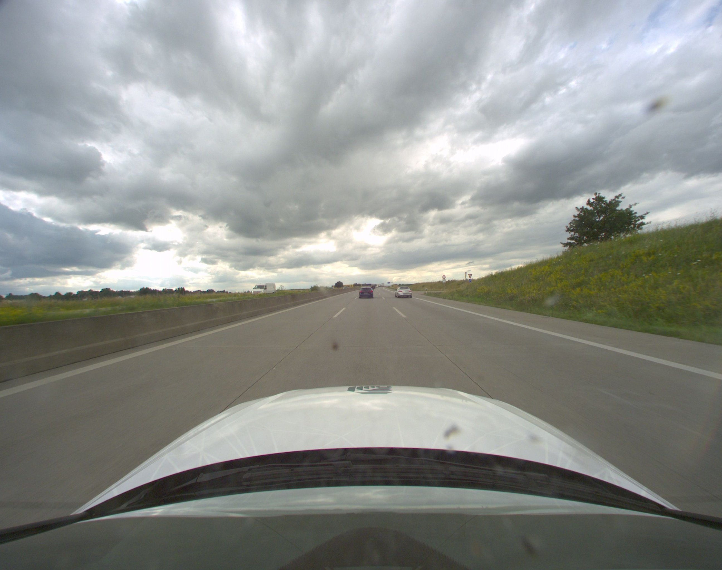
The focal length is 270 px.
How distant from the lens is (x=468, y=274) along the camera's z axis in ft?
193

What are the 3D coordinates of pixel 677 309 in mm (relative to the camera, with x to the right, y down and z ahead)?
(12233, 1007, 10622)

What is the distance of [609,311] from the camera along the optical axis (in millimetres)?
13184

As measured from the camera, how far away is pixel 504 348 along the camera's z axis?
6431 millimetres

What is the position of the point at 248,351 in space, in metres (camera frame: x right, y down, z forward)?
(-2.84, 1.63, 6.55)

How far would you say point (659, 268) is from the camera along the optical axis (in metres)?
14.5

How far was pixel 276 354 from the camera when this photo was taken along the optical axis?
620 centimetres

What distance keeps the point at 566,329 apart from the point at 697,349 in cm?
299

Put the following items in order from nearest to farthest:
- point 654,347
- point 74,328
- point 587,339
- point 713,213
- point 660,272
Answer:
1. point 74,328
2. point 654,347
3. point 587,339
4. point 660,272
5. point 713,213

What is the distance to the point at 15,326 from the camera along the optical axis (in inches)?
191

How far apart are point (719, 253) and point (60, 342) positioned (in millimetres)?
23763

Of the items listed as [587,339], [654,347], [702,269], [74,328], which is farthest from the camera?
[702,269]

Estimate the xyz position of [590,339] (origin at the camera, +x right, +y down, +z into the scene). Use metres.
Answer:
(6.02, 1.50, 7.24)

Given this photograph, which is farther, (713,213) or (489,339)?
(713,213)

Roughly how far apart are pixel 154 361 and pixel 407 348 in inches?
217

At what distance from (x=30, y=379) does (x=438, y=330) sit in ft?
30.8

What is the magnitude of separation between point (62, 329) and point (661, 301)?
19.8 meters

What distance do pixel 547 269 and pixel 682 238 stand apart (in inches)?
334

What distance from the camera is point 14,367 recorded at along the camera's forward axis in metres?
4.68

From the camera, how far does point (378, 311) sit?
54.1ft

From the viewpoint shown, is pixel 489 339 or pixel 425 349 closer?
pixel 425 349

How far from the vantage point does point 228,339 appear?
7.98 meters
